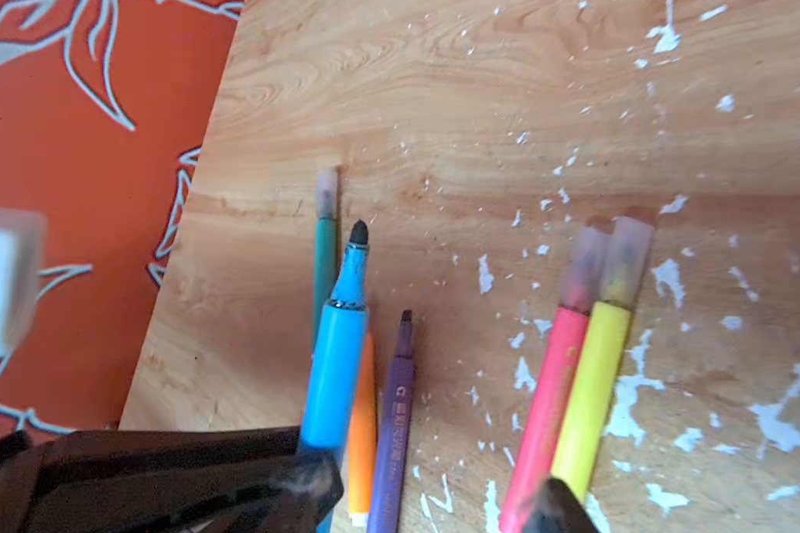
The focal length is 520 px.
If a photographer sorted just the blue pen @ [342, 326] and the teal-green pen @ [326, 196] into near and far layers, would the teal-green pen @ [326, 196] go in the foreground or the background? -> the background
If pixel size alone were used to judge real size, would that method overestimate or underestimate the blue pen @ [342, 326] relative to the purple pen @ [404, 367]? -> overestimate
